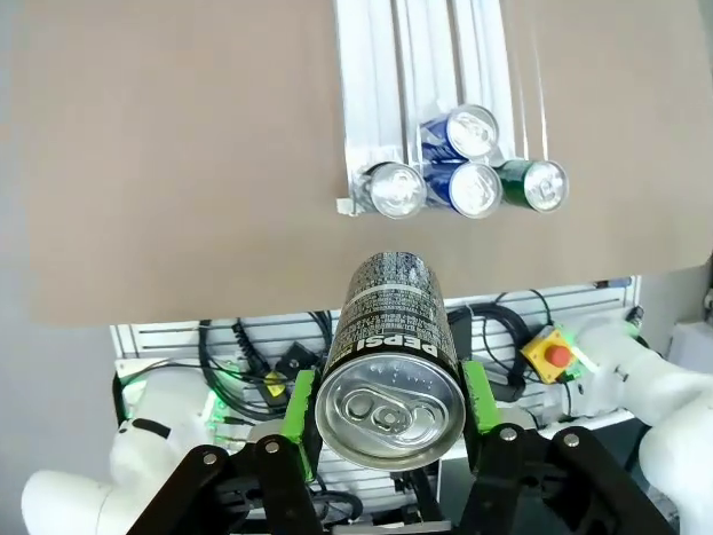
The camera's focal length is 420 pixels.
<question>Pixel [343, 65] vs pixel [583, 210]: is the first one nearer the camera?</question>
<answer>yes</answer>
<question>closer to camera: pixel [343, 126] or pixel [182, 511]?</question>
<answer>pixel [182, 511]</answer>
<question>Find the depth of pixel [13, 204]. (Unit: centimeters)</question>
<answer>45.3 cm</answer>
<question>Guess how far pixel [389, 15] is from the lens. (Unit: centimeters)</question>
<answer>44.4 cm</answer>
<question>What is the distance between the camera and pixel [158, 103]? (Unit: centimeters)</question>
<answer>44.9 cm</answer>
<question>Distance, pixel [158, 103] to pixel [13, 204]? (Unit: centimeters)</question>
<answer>28.0 cm</answer>
